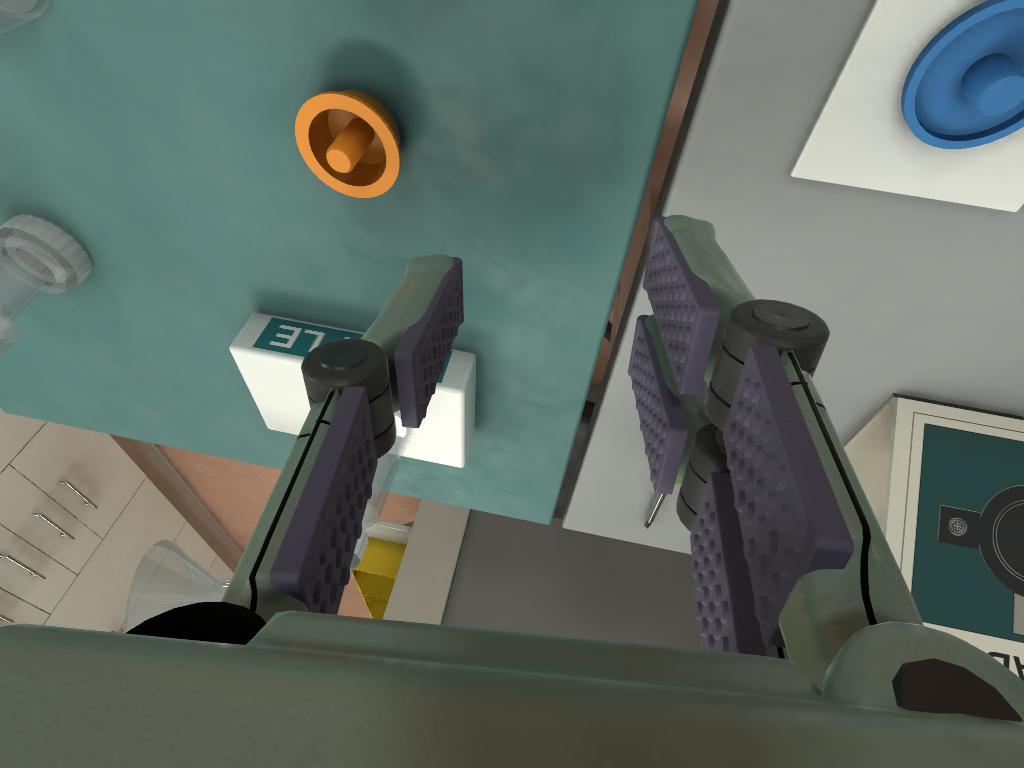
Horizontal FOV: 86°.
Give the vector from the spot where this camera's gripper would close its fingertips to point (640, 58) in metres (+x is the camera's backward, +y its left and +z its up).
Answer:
(-0.078, -0.040, 0.109)

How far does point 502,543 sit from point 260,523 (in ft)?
4.047

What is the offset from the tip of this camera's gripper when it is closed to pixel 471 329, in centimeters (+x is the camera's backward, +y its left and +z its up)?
(-20.7, 3.3, 2.0)

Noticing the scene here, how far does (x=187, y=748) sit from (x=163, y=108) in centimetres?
31.0

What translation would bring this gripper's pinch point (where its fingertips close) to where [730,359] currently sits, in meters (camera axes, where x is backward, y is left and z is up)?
(0.041, -0.026, -0.009)

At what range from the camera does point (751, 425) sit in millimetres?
74

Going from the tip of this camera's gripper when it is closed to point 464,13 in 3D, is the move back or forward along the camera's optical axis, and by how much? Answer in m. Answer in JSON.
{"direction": "forward", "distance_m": 0.077}

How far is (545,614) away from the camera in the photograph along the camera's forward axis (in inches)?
45.88

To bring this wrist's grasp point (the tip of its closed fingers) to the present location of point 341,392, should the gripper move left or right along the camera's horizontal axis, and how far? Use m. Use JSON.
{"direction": "left", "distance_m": 0.038}

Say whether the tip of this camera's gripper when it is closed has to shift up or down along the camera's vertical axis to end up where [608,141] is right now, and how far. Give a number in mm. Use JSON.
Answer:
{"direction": "up", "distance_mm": 89}

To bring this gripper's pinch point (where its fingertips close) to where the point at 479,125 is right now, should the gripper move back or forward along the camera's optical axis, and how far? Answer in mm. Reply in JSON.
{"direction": "forward", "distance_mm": 109}

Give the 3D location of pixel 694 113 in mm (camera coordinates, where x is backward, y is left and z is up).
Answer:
(-220, -73, 108)

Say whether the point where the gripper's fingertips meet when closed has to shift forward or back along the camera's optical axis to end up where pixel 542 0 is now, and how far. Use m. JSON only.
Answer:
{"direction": "forward", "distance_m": 0.069}

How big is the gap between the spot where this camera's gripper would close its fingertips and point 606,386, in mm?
233

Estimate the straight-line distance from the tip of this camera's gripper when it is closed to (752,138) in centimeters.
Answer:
15.3

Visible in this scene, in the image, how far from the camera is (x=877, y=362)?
0.296 m

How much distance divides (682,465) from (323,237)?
25.1cm

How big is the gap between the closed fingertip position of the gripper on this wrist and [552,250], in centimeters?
16.1

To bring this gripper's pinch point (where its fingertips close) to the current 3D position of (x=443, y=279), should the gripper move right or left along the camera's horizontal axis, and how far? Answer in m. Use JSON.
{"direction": "left", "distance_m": 0.025}

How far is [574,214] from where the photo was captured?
263 millimetres
